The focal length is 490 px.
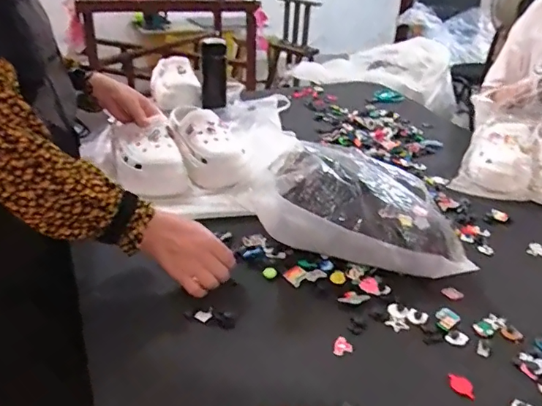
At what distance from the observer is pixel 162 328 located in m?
0.63

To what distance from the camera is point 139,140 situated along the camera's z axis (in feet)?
2.88

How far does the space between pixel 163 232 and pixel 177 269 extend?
52 mm

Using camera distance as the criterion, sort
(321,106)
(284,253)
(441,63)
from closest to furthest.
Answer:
(284,253), (321,106), (441,63)

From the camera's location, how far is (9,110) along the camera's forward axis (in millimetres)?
551

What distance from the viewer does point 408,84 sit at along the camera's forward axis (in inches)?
83.85

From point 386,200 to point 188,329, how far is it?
1.074 feet

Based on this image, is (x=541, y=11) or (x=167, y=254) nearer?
(x=167, y=254)

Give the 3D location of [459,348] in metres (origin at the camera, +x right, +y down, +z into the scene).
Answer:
(0.231, 0.179, 0.594)

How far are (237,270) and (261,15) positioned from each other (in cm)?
226.0

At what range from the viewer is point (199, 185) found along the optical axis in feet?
2.93

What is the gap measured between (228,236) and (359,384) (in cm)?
32.8

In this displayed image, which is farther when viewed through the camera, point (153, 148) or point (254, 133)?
point (254, 133)

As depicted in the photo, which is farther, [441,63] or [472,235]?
[441,63]

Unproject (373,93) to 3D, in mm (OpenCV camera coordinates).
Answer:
(306, -327, 1452)

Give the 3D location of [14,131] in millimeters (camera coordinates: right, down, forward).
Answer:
(-295, -83, 564)

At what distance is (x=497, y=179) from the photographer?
0.92 metres

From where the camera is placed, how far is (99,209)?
0.61 metres

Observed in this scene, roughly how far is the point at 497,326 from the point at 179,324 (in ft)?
1.34

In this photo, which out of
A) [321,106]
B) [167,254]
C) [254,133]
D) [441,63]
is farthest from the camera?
[441,63]

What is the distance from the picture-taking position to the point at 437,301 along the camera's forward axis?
66.6 centimetres

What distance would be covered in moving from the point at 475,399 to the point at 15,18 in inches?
29.45

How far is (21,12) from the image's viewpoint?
0.66 metres
